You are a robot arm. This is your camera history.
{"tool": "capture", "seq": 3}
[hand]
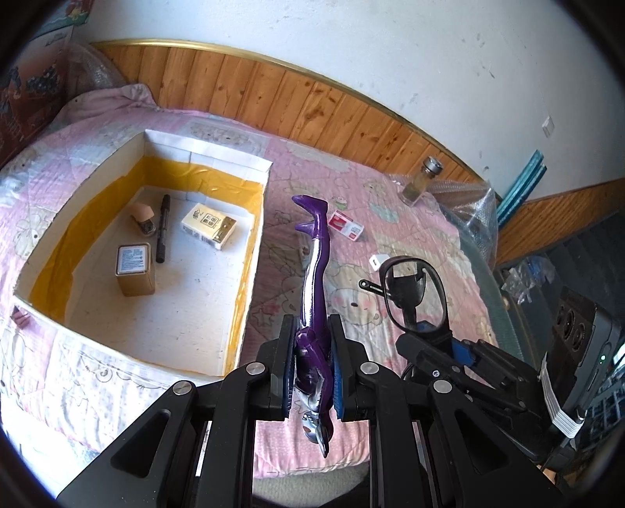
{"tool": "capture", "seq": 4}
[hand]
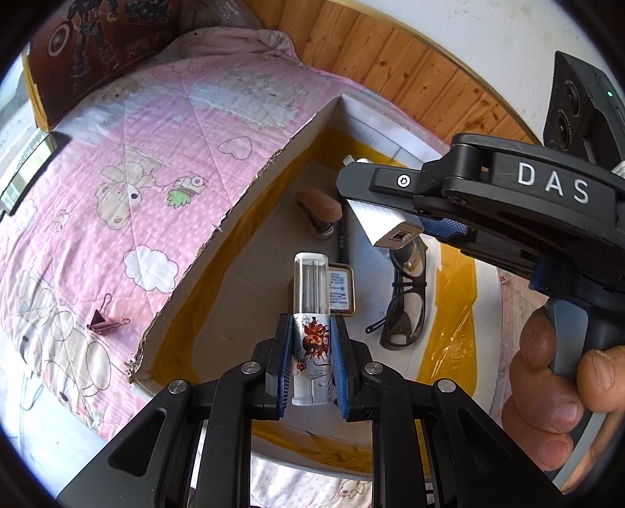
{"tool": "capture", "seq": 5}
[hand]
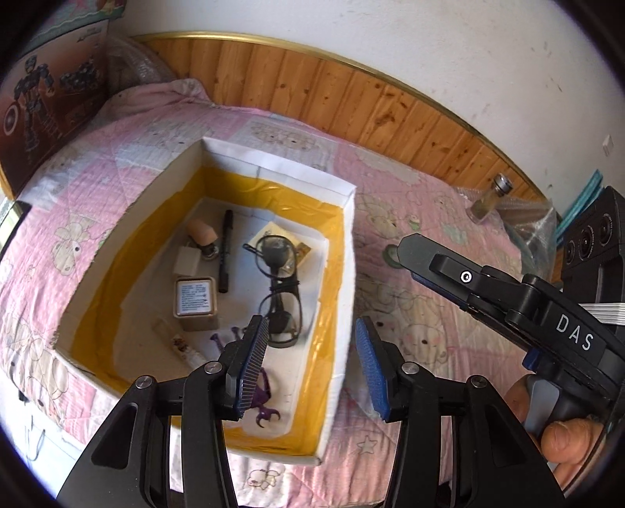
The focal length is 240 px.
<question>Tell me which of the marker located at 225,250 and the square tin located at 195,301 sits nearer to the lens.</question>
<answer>The square tin, by the look of it.</answer>
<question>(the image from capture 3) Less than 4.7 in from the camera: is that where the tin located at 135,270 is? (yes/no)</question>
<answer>no</answer>
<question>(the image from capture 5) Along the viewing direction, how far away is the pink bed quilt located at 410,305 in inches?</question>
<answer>Depth: 14.6 in.</answer>
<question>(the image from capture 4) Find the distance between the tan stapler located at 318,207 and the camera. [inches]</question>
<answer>10.0 in, roughly.</answer>
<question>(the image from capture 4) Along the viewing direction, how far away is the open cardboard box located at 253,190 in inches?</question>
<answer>Roughly 5.4 in.</answer>
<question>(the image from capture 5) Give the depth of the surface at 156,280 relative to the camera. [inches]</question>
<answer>10.6 in or so.</answer>
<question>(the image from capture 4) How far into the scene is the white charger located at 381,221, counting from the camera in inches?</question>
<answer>The depth is 4.1 in.</answer>
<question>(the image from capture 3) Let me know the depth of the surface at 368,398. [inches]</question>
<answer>Looks like 2.7 in.</answer>
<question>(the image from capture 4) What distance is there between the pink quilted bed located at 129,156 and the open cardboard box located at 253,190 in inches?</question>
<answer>Looks like 10.1 in.</answer>
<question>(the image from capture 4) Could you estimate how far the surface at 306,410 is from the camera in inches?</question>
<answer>Somewhere near 7.7 in.</answer>
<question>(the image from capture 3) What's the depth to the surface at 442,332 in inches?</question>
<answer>About 6.2 in from the camera.</answer>
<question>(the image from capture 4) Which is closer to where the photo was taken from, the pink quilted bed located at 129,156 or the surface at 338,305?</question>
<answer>The surface at 338,305 is nearer.</answer>
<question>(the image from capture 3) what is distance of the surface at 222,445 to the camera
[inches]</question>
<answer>It's 1.8 in away.</answer>
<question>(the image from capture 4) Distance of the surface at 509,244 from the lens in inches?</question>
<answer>Close to 3.7 in.</answer>
